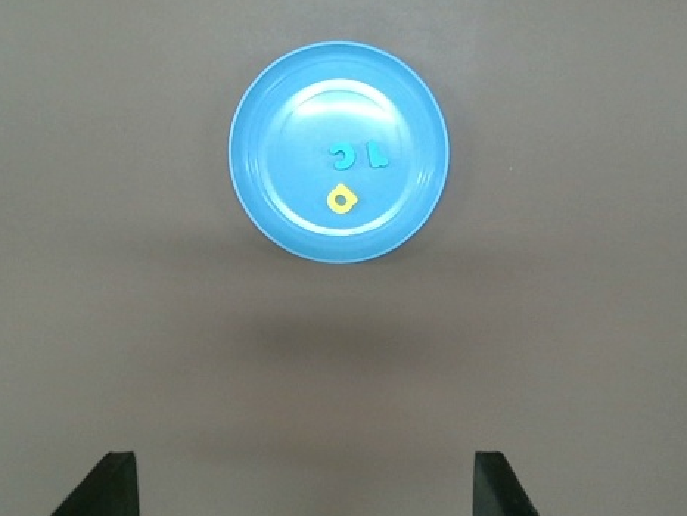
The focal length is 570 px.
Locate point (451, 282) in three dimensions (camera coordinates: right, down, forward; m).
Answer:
(0.106, 0.024, 0.559)

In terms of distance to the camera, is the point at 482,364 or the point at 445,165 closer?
the point at 445,165

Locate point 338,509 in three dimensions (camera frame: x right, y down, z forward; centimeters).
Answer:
(-0.6, 26.9, 61.4)

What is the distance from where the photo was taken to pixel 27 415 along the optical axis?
59.7 centimetres

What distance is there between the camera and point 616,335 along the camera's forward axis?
569 mm

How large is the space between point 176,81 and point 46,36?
0.125m

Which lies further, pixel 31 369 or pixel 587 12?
pixel 31 369

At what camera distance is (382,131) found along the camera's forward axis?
20.67 inches

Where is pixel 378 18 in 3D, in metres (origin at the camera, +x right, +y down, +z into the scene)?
(0.031, -0.215, 0.508)

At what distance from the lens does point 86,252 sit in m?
0.558

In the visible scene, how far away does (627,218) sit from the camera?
1.782ft

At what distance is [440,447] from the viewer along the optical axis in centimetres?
59.7

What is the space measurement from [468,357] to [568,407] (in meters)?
0.119

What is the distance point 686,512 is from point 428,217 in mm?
427

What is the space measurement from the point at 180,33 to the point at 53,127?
0.150m

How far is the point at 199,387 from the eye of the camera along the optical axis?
58.7cm

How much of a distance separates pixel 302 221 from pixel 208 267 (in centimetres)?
10.5

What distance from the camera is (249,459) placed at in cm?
60.3

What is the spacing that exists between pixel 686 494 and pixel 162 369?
1.856 feet

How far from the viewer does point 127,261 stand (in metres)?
0.559
